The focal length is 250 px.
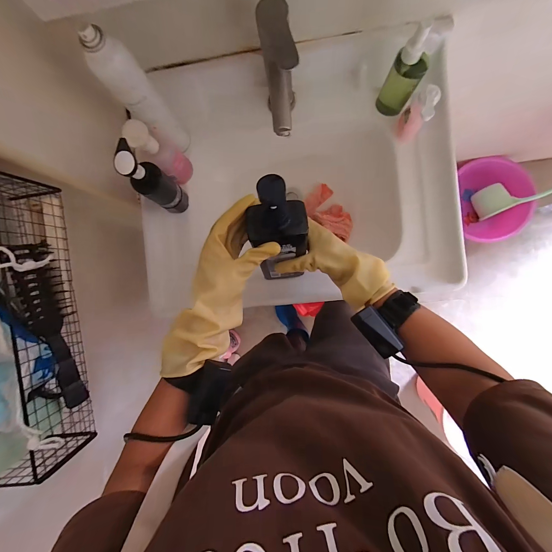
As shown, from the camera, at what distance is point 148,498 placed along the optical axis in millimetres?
225

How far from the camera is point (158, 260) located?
0.508 meters

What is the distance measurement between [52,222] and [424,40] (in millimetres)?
538

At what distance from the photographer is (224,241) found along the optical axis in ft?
1.100

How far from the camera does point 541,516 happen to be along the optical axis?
155 mm

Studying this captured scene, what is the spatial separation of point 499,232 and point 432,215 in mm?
939

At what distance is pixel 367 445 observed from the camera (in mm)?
200

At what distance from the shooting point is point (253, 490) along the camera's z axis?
190 millimetres

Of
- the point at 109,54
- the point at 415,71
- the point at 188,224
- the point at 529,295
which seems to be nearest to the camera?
the point at 109,54

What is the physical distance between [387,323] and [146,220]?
0.466 metres

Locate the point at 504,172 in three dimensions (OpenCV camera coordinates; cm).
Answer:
(93.6, -42.2, 103.4)

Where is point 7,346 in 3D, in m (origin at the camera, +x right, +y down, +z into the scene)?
(-0.247, 0.065, 0.233)

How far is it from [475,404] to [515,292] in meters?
1.389

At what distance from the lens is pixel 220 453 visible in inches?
9.56

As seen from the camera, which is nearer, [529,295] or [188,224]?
[188,224]

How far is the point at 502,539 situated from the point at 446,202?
0.460 m

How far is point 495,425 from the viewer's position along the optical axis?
22.7 cm

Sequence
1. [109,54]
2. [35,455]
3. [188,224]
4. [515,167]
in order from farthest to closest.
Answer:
[515,167] > [188,224] > [109,54] > [35,455]

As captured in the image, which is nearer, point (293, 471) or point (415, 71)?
point (293, 471)

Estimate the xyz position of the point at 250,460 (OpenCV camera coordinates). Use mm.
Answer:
(-22, 160, 219)

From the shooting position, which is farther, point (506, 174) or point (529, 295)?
point (529, 295)

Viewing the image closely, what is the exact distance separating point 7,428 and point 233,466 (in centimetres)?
21.6

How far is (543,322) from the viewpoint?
1.322 m
